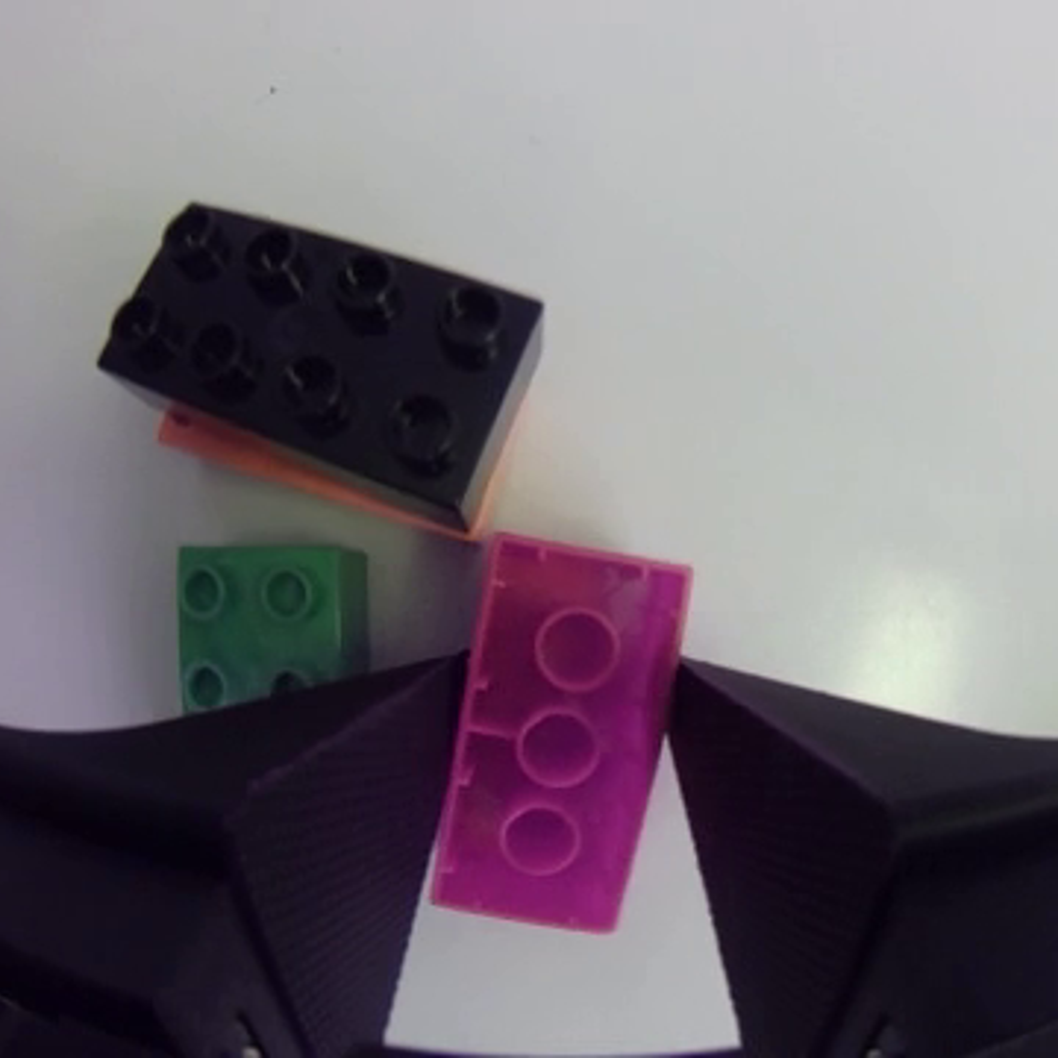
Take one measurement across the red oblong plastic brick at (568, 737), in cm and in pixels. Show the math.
Actual span ≈ 4.0 cm
Opposite edges: (460, 717), (660, 754)
Apparent span = √((660 − 460)² + (754 − 717)²) = 203 px
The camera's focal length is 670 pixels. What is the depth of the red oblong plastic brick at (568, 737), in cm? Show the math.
Distance from the camera = focal length × actual span ÷ apparent span = 670 × 4.0 ÷ 203 = 13.2 cm
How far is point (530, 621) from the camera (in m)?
0.126
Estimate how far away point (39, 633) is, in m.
0.116
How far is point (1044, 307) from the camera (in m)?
0.136
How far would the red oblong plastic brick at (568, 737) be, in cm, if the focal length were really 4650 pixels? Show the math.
Distance from the camera = focal length × actual span ÷ apparent span = 4650 × 4.0 ÷ 203 = 91.6 cm
